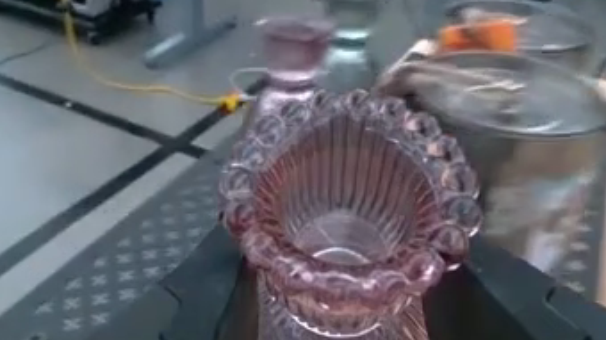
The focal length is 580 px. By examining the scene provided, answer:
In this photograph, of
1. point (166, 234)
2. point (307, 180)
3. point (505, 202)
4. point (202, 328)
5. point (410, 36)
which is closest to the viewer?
point (202, 328)

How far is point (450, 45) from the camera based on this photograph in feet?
0.841

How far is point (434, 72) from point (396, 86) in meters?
0.018

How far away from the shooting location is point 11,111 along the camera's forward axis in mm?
2268

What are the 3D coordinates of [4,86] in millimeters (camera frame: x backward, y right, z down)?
(-2430, -1285, -361)

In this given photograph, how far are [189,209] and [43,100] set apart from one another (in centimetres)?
231.1

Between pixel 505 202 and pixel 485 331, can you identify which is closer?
pixel 485 331

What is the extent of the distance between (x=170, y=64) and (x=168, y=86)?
0.216 meters

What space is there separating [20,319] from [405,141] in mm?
201

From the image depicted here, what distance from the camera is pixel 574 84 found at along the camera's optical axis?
0.732ft

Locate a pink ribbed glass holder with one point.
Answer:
(348, 235)

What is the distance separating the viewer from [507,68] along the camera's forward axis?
229 mm

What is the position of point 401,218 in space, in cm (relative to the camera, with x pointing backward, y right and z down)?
(-9.0, 1.5, 0.7)

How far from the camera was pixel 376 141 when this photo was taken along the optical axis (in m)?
0.090

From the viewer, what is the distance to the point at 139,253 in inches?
10.48

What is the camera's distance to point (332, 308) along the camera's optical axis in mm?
81

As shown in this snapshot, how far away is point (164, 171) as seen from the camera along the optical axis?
1.996 meters

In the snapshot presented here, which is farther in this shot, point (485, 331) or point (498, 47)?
point (498, 47)
